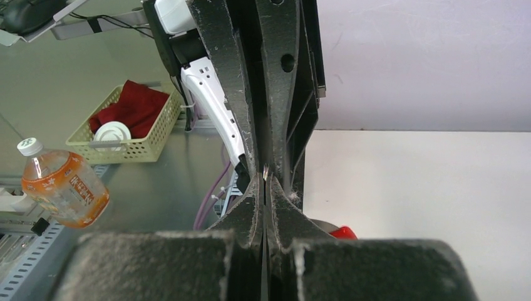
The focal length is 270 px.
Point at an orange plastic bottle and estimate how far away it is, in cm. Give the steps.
Pixel: (63, 185)
Edge pixels: (18, 144), (99, 214)
Size in the image = √((99 − 18)² + (214 − 144)²) = 107 px
Real size ≈ 19.3 cm
Distance from the camera = focal length × real size ÷ size in the image = 270 × 19.3 ÷ 107 = 48.7 cm
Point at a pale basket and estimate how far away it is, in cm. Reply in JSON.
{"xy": [141, 150], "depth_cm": 65.3}
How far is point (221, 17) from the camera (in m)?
0.139
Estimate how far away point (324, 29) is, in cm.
60.9
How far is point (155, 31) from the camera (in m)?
0.438
